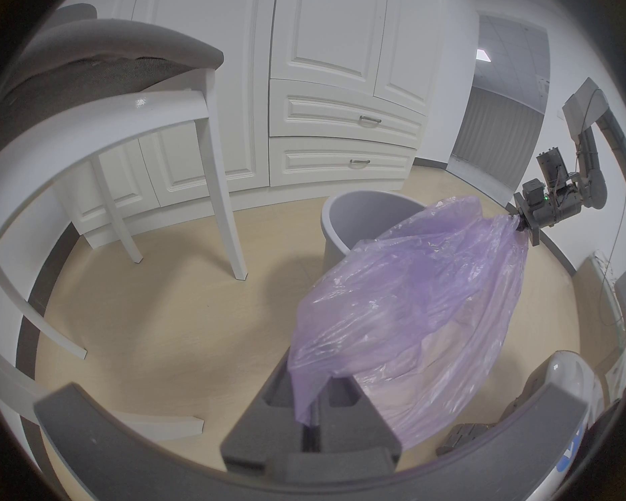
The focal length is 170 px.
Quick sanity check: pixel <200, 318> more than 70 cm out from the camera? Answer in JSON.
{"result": false}
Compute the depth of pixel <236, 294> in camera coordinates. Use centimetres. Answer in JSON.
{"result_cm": 37.4}
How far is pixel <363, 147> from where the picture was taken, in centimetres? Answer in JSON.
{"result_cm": 65.5}
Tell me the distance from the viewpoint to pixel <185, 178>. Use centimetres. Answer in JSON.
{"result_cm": 45.1}
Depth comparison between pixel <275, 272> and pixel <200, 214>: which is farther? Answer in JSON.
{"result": "pixel <200, 214>"}
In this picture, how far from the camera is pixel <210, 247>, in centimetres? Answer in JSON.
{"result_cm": 47.0}
